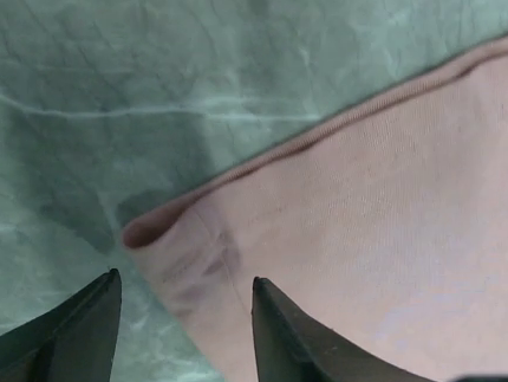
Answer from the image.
How far must the end effector move forward until its tips are level with the pink cloth at 416,221?
=> approx. 3.9 cm
Would the gripper have to move left or right to meet the pink cloth at 416,221?
=> right
